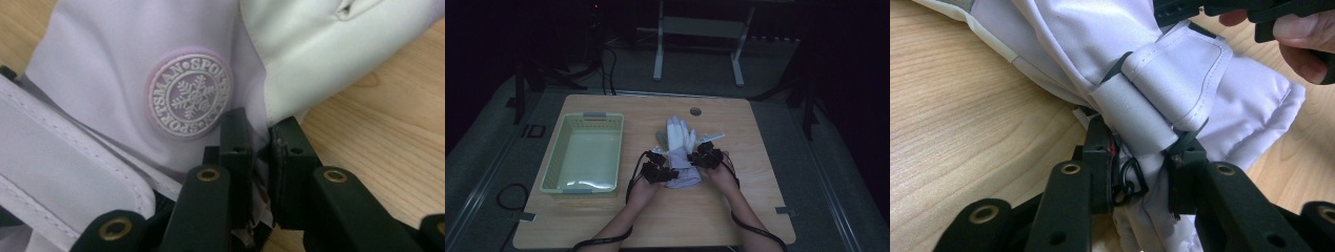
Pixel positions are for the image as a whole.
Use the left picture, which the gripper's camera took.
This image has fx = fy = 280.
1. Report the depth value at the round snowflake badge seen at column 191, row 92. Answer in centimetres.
8.6 cm
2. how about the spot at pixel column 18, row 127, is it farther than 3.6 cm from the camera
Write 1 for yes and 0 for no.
1
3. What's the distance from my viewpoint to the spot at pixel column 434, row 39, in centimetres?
15.1 cm
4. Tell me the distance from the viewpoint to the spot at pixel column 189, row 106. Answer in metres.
0.087 m
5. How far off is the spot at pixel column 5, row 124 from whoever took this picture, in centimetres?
7.8 cm
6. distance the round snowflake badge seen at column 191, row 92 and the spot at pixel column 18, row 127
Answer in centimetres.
5.0 cm
